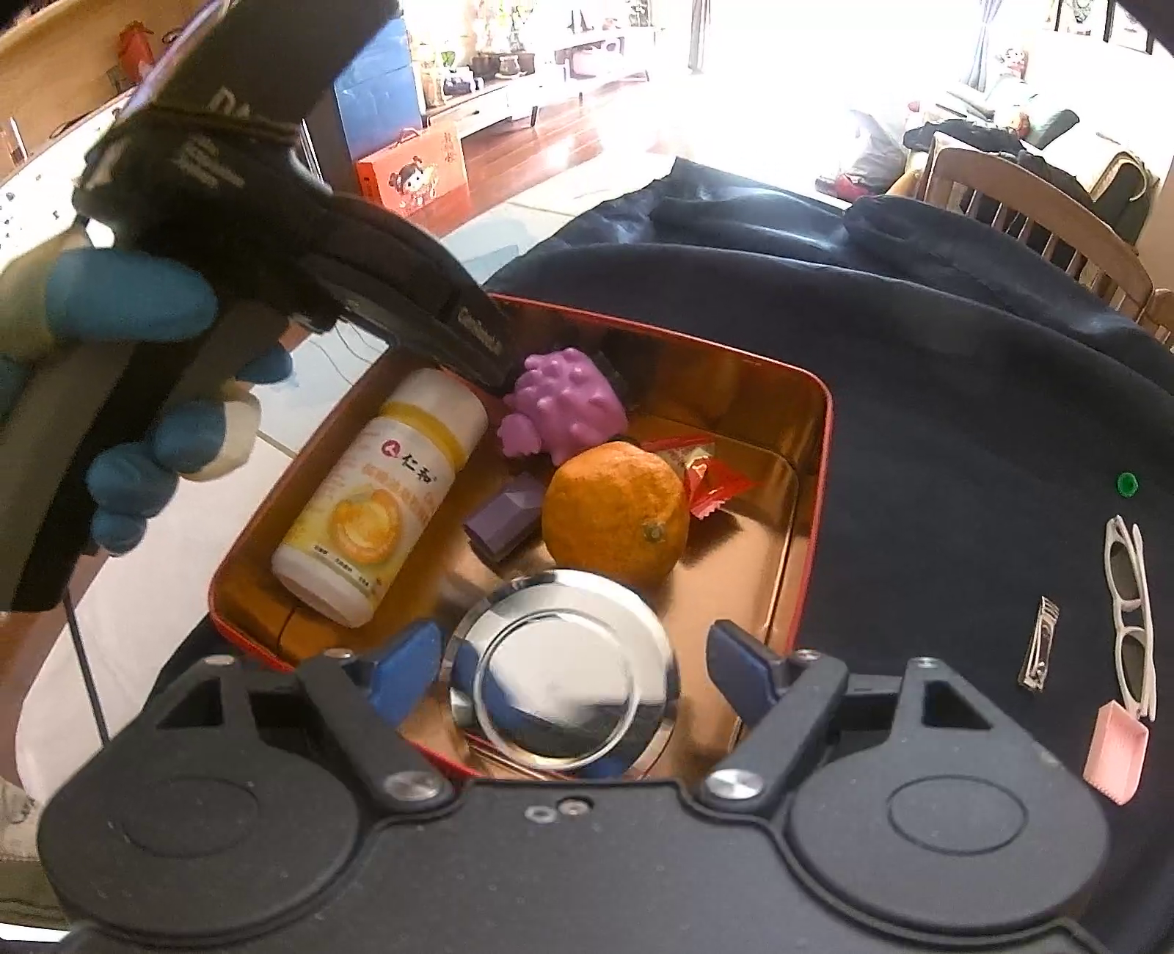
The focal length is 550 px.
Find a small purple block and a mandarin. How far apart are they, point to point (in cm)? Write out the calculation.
Small purple block: pixel (507, 518), depth: about 21.7 cm
Mandarin: pixel (616, 508), depth: about 17.8 cm
Difference in the image plane: about 4.1 cm
Depth difference = 21.7 - 17.8 = 3.9 cm
Distance = sqrt(difference in the image plane^2 + depth difference^2) = sqrt(4.1^2 + 3.9^2) = 5.7 cm
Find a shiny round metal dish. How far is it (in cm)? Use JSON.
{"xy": [560, 674], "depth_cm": 15.7}
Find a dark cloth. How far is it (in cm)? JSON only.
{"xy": [954, 412], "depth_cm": 26.6}
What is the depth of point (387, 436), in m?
0.204
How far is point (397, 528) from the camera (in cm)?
19.5
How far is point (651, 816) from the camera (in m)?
0.053
